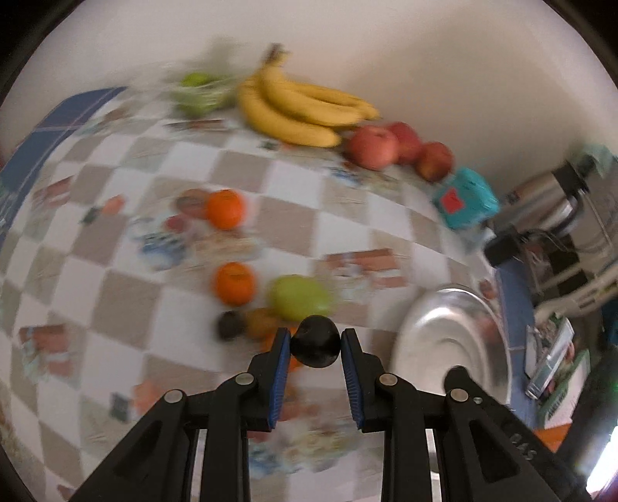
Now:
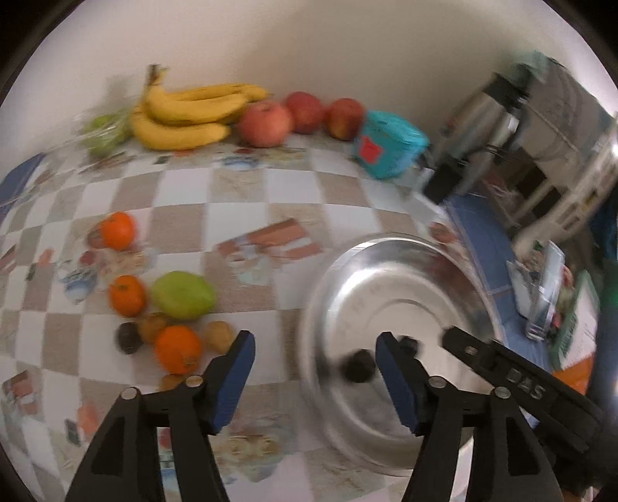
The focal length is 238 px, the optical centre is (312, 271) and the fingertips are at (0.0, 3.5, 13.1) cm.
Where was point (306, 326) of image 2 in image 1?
[398, 350]
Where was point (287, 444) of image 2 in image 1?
[352, 441]
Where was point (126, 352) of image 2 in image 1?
[221, 340]
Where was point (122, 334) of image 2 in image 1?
[224, 323]
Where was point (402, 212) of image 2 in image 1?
[463, 264]
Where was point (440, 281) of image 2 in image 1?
[481, 332]
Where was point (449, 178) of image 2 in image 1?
[510, 250]
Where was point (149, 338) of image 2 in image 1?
[258, 334]
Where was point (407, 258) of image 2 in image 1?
[465, 308]
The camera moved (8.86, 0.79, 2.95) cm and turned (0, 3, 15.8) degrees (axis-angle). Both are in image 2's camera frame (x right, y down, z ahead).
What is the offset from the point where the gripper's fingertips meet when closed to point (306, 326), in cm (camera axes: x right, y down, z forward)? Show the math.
Match in image 1: (398, 350)
Lens distortion: too large to triangulate
Estimated depth ≈ 17.0 cm
Right of the camera = (x - centre x) * depth / focal length = (306 - 312) * 17.0 / 238 = -0.4 cm
Down from the camera = (y - centre y) * depth / focal length = (326 - 271) * 17.0 / 238 = 3.9 cm
Offset = (right, down, depth) - fingertips = (-0.4, 3.9, 17.0) - (0.0, 3.5, 13.1) = (-0.4, 0.4, 3.9) cm
Between the fingers? no
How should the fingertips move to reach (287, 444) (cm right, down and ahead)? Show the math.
Match in image 1: (352, 441)
Lens distortion: too large to triangulate
Estimated depth ≈ 15.0 cm
Right of the camera ≈ -2.0 cm
Down from the camera ≈ 13.5 cm
Offset = (right, down, depth) - fingertips = (-2.0, 13.5, 15.0) - (0.0, 3.5, 13.1) = (-2.0, 10.0, 1.9) cm
Between the fingers? no
